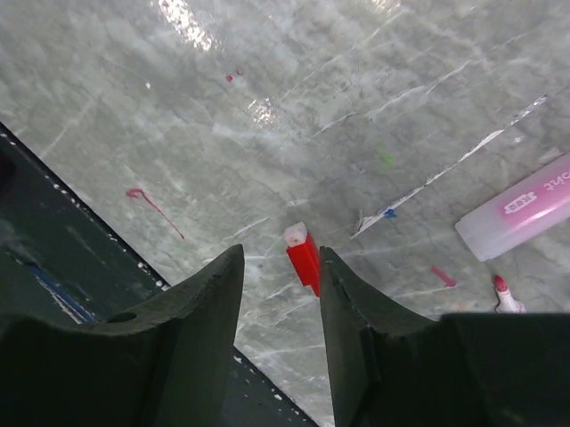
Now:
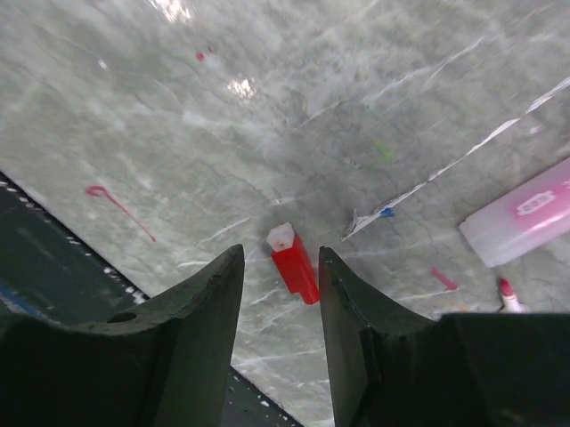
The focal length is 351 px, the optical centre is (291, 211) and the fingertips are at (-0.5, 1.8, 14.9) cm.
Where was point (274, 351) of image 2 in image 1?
[288, 345]
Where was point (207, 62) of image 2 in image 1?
[235, 83]
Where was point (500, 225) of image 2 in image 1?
[490, 223]
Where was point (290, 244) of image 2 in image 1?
[303, 241]
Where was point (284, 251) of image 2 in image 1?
[298, 247]
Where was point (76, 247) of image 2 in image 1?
[114, 244]
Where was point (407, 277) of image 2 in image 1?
[409, 274]
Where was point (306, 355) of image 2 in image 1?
[317, 349]
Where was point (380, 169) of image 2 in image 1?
[383, 174]
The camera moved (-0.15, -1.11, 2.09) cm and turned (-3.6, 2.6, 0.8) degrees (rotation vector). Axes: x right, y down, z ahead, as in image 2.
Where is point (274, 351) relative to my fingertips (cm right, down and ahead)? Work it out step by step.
Match in image 1: (288, 345)
Lens distortion: small
Without the rotation = (288, 345) rotated by (3.6, -2.6, -0.8) degrees = (274, 321)
Shift in y = 321 - 351 = -30 px
Pixels from centre = 321 - 211 = 110 px
Depth = (focal length * move down - pixels from centre * move ahead) / shift = (351 * (-1.11) - 110 * 2.09) / (-30) = (-389.61 - 229.9) / (-30) = -619.51 / (-30) = 20.7 cm
Right of the camera = (x - centre x) * depth / focal length = (274 - 291) * 20.7 / 351 = -1.0 cm
Down from the camera = (y - centre y) * depth / focal length = (351 - 211) * 20.7 / 351 = 8.3 cm
Offset = (right, down, depth) - fingertips = (-1.0, 8.3, 20.7) - (-0.5, 1.8, 14.9) = (-0.5, 6.5, 5.8) cm
Between the fingers? no
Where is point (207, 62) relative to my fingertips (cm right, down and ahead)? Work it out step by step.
Match in image 1: (235, 83)
Lens distortion: small
Without the rotation = (235, 83) rotated by (3.6, -2.6, -0.8) degrees = (215, 57)
Shift in x = 215 - 207 = 8 px, too small to triangulate
Estimated depth ≈ 13.7 cm
Right of the camera = (x - centre x) * depth / focal length = (207 - 291) * 13.7 / 351 = -3.3 cm
Down from the camera = (y - centre y) * depth / focal length = (62 - 211) * 13.7 / 351 = -5.8 cm
Offset = (right, down, depth) - fingertips = (-3.3, -5.8, 13.7) - (-0.5, 1.8, 14.9) = (-2.8, -7.6, -1.2) cm
Between the fingers? no
